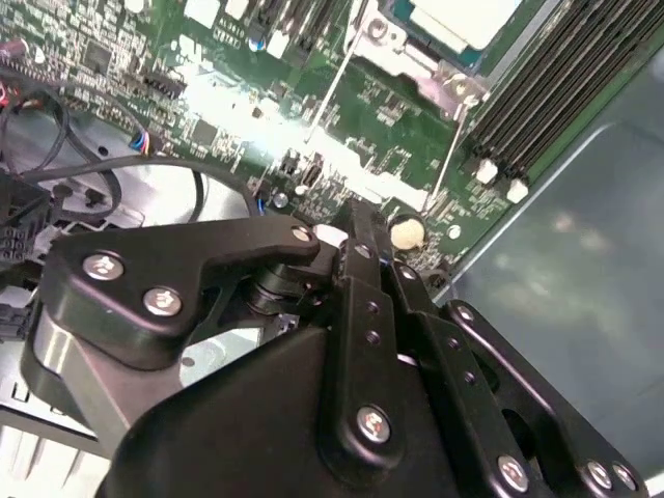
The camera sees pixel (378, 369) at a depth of 7.5 centimetres.
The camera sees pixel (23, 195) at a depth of 18.1 centimetres.
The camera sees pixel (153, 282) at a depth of 7.2 centimetres.
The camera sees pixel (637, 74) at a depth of 19.2 centimetres.
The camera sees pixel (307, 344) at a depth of 8.2 centimetres.
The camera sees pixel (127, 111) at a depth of 19.5 centimetres.
